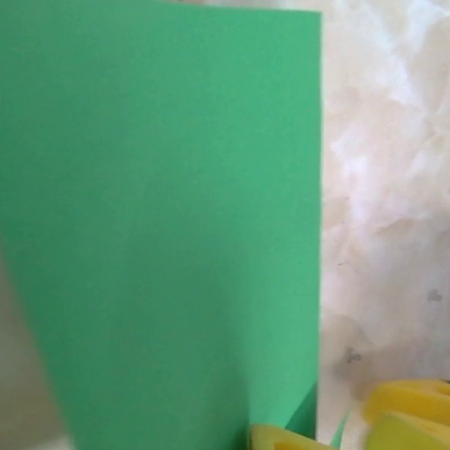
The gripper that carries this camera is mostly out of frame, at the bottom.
Query: In the photo, does the green sheet @ (135, 135) appear to the left of the hand? (Y/N)
Result: Y
